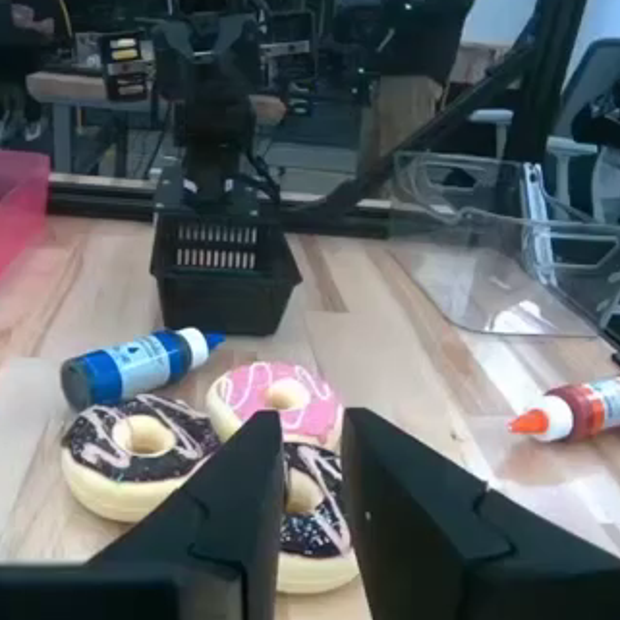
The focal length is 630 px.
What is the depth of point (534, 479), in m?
0.370
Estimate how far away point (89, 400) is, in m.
0.370
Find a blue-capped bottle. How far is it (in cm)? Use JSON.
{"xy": [116, 373], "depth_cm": 37.6}
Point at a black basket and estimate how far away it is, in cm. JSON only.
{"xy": [225, 244], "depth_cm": 60.4}
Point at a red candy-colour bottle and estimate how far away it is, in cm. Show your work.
Position in the image: (580, 408)
Opposite edges: (579, 385), (589, 436)
Span in pixels = √((589 − 579)² + (436 − 385)²) = 52 px
Real span ≈ 3.3 cm
Distance from the camera = focal length × real span / span in pixels = 630 × 3.3 / 52 = 40.0 cm
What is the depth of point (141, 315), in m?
0.513
